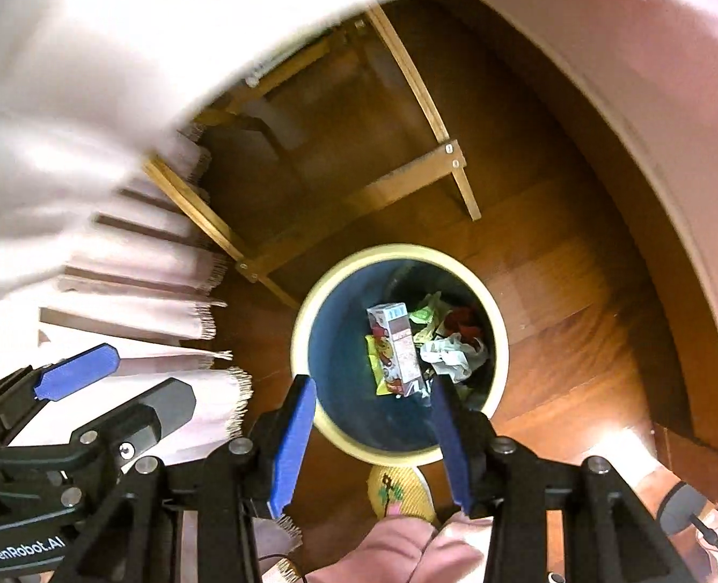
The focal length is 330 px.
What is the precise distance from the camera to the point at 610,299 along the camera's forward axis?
1.455 ft

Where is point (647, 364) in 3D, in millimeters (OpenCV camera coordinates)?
(501, 129, 399)

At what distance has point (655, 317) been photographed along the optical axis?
39.8 cm

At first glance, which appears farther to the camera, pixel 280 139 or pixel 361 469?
pixel 280 139

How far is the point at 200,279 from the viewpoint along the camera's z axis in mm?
643

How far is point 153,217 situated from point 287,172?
33.5 cm

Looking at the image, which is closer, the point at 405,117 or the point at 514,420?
the point at 514,420

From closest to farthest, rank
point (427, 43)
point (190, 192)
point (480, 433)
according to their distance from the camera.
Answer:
point (480, 433) < point (190, 192) < point (427, 43)

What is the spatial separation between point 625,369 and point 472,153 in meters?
0.490

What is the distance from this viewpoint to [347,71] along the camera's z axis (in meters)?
0.714

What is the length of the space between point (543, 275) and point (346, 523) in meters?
0.634

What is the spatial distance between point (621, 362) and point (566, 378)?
0.359 feet

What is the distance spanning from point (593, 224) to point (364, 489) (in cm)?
66.4

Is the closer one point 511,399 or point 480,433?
point 480,433

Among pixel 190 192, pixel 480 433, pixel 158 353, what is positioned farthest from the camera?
pixel 158 353

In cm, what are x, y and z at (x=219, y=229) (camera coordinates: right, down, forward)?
(-22.3, -9.9, 48.6)

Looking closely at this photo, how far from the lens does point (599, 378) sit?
0.437m

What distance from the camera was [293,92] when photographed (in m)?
0.770

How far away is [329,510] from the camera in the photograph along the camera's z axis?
0.597 m

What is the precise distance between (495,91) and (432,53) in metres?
0.192

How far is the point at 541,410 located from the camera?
472 mm

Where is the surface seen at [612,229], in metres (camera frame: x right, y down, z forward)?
(0.443, -0.111, 0.446)

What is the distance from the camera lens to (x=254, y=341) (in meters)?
0.705
